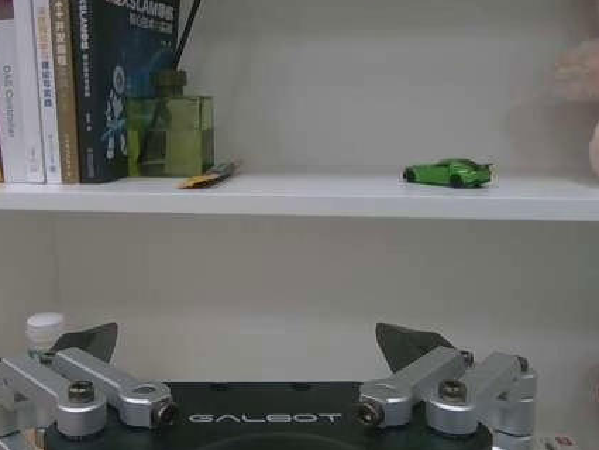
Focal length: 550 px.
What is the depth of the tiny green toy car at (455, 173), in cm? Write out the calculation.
Actual size ≈ 8.0 cm
Edge pixels: (402, 173), (492, 173)
Apparent size = 492 − 402 = 90 px
Depth = focal length × actual size / apparent size = 550 × 8.0 / 90 = 48.9 cm
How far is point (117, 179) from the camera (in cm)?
60.5
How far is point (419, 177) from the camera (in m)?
0.525
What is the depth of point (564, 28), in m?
0.621
